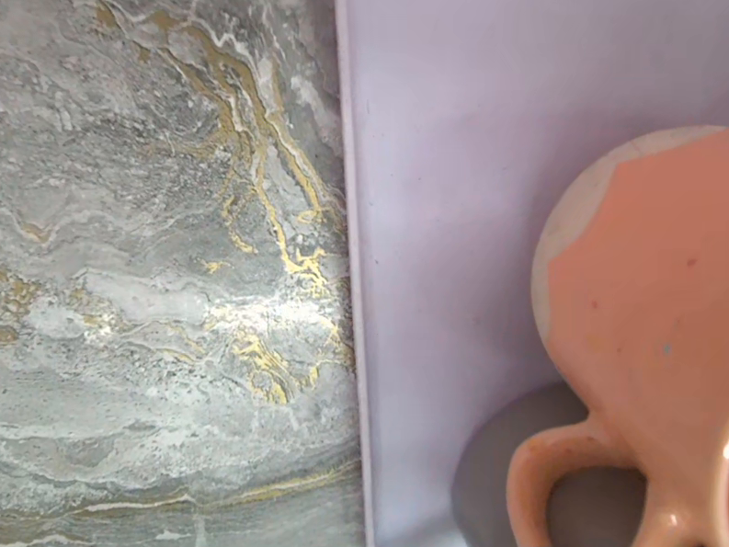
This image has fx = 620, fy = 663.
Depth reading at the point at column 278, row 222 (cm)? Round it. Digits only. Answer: 19
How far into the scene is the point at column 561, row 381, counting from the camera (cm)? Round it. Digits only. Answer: 23
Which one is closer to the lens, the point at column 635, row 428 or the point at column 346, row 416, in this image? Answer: point at column 635, row 428
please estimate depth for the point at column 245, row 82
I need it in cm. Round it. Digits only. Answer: 17
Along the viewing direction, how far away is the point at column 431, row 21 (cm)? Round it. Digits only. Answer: 18
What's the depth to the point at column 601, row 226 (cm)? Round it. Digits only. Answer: 17
